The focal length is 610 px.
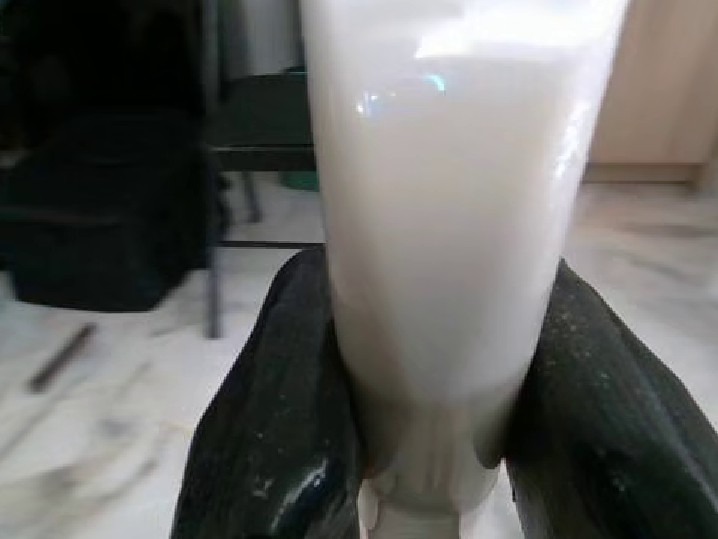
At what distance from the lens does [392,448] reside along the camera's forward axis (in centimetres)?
6.8

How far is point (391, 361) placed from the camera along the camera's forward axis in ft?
0.201

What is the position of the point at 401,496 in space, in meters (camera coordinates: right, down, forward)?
(0.005, 0.029, 0.076)

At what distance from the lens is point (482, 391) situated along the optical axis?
0.207 ft

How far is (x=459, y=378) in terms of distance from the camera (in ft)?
0.200

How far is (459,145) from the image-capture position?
8.2 cm

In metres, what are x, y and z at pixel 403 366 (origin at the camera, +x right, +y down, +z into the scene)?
(0.004, 0.010, 0.061)

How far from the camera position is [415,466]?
0.071 m

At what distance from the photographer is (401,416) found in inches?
2.55

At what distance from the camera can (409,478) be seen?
7.3 centimetres

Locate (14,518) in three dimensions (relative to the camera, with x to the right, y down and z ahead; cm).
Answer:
(-51.0, 36.9, 87.7)

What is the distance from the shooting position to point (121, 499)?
0.899 m
